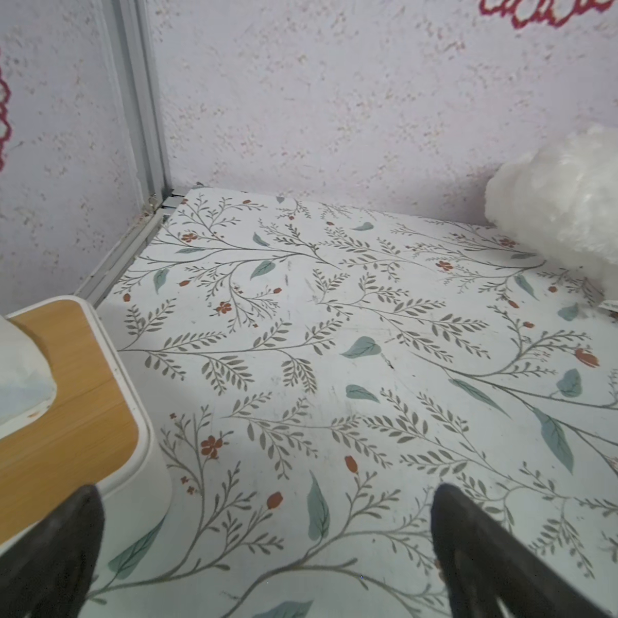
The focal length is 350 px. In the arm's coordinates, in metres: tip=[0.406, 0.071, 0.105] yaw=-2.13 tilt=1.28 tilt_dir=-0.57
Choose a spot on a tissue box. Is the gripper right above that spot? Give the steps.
Tissue box: at (57, 408)
Spot straight below the gripper: (270, 581)
Offset right in the picture: about -0.094 m
Offset up in the picture: about 0.048 m
Picture right, in the arm's axes = (cos(yaw), sin(yaw)) = (cos(-2.13), sin(-2.13)) = (-0.531, -0.848)
Picture up, in the arm's axes = (-sin(yaw), cos(yaw)) = (0.848, -0.531)
Move = offset right * picture right + offset up * picture up = -0.094 * (-0.531, -0.848) + 0.048 * (0.848, -0.531) = (0.091, 0.054) m
New position = tip + move = (0.406, 0.071) + (0.091, 0.054) = (0.497, 0.125) m
Length of the move = sqrt(0.091^2 + 0.054^2) = 0.106 m
Lined up (within 0.02 m)? 0.106 >= 0.02, so no
